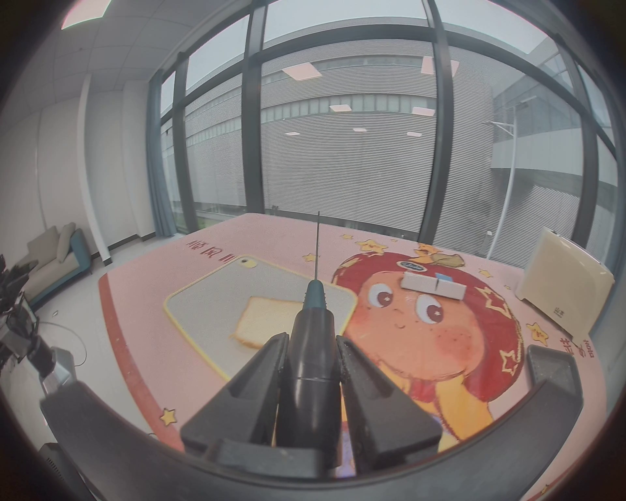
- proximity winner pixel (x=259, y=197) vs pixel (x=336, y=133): pixel (x=336, y=133)
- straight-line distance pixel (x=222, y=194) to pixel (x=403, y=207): 1.9 metres
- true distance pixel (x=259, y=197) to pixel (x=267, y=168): 0.3 metres
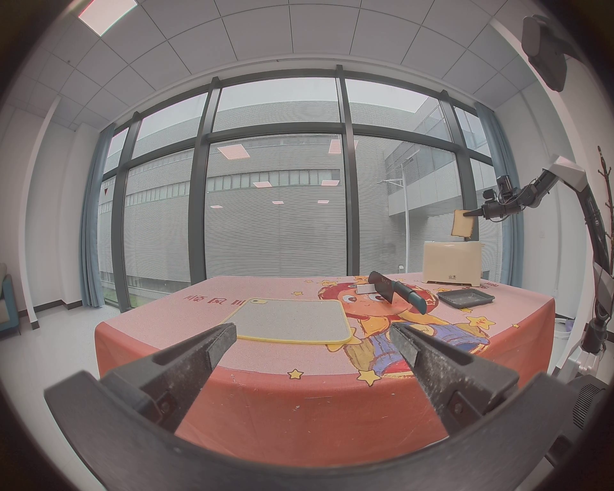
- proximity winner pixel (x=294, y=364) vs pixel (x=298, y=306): pixel (x=294, y=364)
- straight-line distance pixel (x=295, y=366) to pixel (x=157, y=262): 2.2 metres
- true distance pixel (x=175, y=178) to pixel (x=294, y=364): 2.1 metres
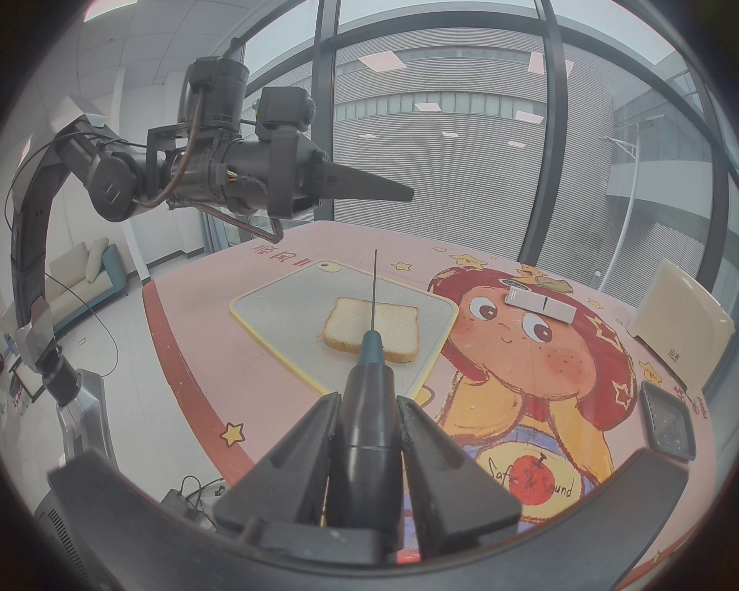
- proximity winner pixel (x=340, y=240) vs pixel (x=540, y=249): pixel (x=340, y=240)
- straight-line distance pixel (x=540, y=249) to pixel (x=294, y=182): 1.2 metres
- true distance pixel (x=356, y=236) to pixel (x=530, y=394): 0.5 metres
